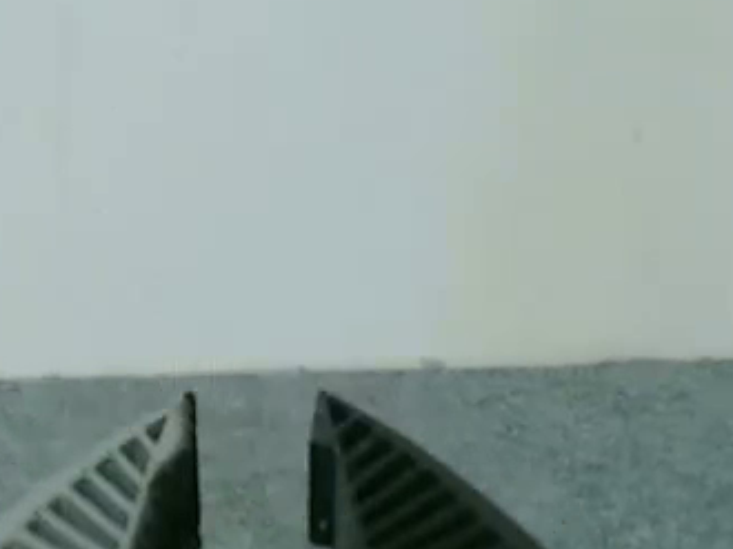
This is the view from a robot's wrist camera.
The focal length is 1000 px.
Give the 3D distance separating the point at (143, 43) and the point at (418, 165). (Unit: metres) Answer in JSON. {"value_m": 0.134}
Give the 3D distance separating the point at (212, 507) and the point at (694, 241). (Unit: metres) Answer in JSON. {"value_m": 0.277}
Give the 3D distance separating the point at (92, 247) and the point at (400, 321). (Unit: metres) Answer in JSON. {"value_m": 0.146}
